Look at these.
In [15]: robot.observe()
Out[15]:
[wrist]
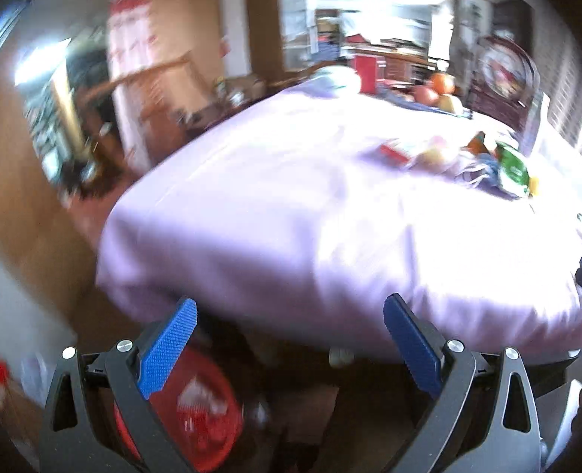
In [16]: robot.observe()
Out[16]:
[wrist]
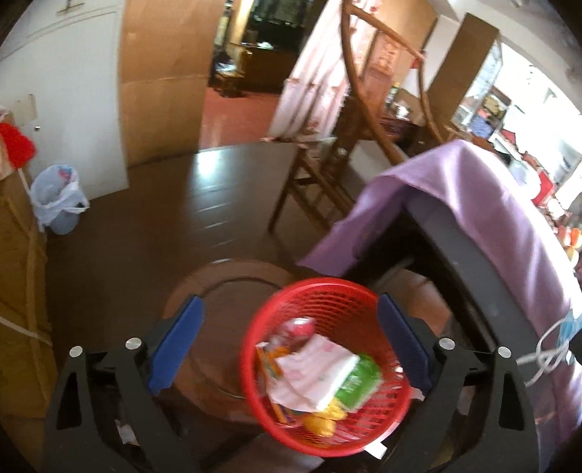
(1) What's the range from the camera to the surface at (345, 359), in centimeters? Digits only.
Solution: 25.2
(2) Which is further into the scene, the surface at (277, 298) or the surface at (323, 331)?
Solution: surface at (323, 331)
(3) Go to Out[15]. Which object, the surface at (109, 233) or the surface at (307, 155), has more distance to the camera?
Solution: surface at (307, 155)
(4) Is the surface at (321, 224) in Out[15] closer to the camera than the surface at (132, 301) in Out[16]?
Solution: Yes
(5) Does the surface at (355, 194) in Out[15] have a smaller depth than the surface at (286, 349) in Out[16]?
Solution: Yes
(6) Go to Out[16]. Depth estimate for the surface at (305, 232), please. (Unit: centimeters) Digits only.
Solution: 111.8
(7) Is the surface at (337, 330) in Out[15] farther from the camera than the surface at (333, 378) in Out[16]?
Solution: No
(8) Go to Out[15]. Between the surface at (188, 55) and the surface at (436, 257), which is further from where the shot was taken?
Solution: surface at (188, 55)
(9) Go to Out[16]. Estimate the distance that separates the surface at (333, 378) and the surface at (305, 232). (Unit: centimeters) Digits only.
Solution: 91.1
